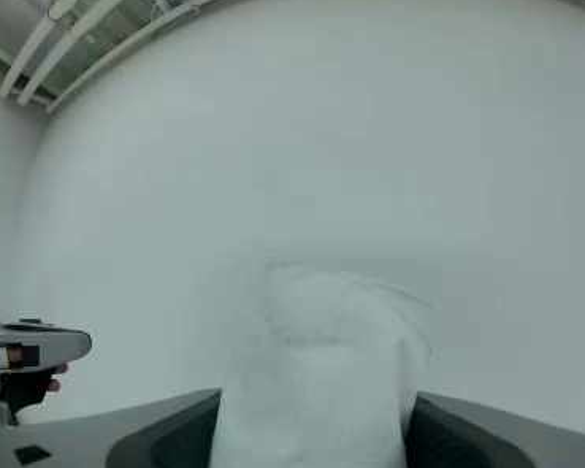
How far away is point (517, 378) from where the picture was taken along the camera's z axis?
0.243 m

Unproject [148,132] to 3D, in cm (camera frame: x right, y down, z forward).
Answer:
(-47.2, -33.9, 72.0)

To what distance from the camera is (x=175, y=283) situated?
50.9cm

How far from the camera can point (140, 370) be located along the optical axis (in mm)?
485

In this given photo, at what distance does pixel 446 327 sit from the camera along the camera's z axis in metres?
0.310

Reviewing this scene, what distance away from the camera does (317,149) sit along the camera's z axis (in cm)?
47.4

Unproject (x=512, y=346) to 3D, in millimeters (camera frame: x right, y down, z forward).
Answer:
(350, 170, 262)

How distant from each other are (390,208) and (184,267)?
439 mm

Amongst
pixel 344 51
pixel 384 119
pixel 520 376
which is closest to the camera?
pixel 520 376

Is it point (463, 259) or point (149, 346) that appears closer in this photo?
point (463, 259)

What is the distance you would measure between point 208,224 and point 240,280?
15.0cm

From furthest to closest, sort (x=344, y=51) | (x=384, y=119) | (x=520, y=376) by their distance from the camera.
(x=344, y=51)
(x=384, y=119)
(x=520, y=376)

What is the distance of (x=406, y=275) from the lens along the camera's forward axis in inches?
13.91

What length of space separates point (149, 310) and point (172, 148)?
43.6 cm

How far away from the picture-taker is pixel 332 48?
22.08 inches

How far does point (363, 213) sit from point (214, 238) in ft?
1.000

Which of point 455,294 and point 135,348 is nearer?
point 455,294

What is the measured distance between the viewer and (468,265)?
1.059 ft

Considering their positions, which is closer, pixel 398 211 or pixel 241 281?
pixel 398 211

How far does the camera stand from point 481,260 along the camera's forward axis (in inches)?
12.51

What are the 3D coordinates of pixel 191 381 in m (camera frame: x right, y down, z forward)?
(-0.222, 0.303, 0.434)

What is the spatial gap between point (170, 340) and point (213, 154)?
0.440 meters

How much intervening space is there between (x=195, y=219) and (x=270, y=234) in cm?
19.5
